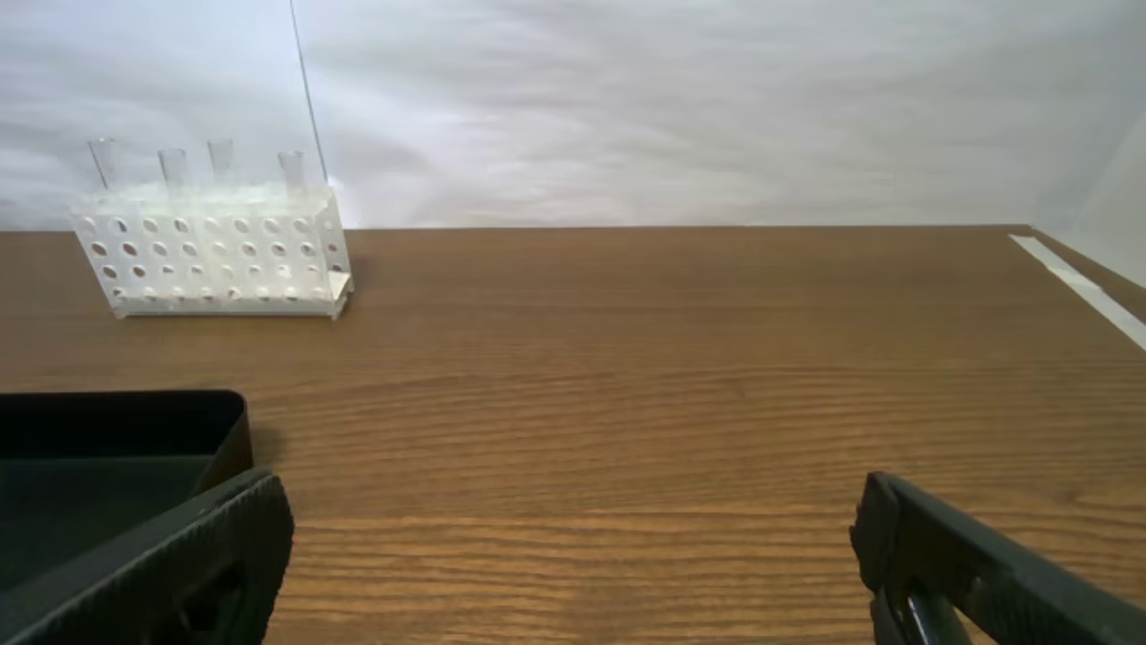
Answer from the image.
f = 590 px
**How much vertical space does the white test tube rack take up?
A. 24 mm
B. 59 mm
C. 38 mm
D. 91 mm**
D. 91 mm

